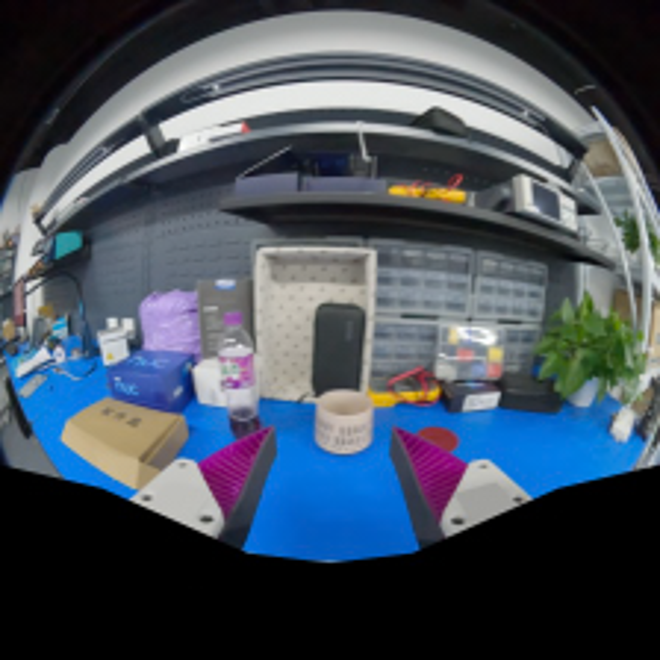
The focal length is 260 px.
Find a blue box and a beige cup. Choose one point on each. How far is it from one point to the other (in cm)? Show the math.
Blue box: pixel (148, 378), depth ≈ 43.0 cm
Beige cup: pixel (346, 416), depth ≈ 38.8 cm
Difference in the image plane ≈ 40.4 cm
Depth difference = 43.0 - 38.8 = 4.2 cm
Straight-line distance = sqrt(difference in the image plane^2 + depth difference^2) = sqrt(40.4^2 + 4.2^2) = 40.6 cm
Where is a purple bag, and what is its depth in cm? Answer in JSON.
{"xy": [169, 322], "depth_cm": 59.5}
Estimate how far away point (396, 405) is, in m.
0.582
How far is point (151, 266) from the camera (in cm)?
83.5
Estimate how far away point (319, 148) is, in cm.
61.5
